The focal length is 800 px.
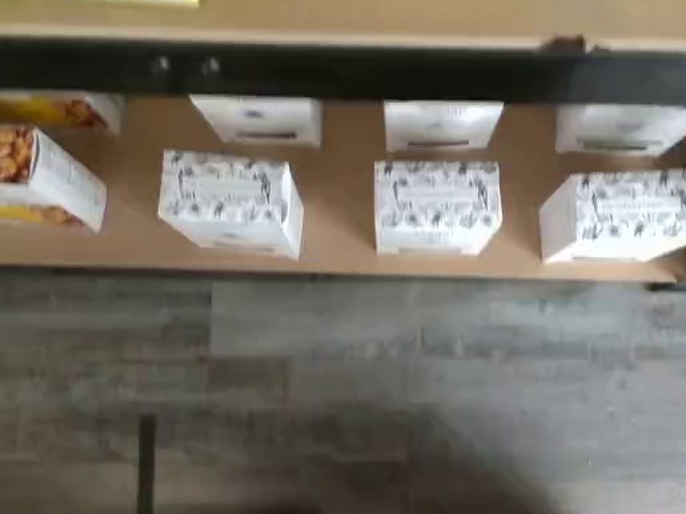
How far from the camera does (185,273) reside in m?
1.036

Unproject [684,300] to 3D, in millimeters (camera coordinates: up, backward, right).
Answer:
(-54, -995, 427)

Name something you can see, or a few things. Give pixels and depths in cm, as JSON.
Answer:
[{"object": "white cartons", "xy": [437, 205], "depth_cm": 76.9}]

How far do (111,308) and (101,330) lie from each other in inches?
1.19

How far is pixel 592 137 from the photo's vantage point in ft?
2.947

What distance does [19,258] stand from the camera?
97.0cm

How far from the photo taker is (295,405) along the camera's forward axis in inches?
39.37

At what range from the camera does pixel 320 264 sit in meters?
0.955

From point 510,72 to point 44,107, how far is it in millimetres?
716

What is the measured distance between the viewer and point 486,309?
1004 millimetres

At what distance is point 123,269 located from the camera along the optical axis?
3.407ft

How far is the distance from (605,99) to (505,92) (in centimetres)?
4.4

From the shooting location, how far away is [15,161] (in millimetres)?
777

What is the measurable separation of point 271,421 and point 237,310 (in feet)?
0.473

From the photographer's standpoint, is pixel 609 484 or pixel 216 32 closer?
pixel 216 32

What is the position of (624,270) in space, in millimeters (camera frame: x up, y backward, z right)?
(-16, -937, 331)

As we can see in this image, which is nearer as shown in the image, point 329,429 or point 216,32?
point 216,32
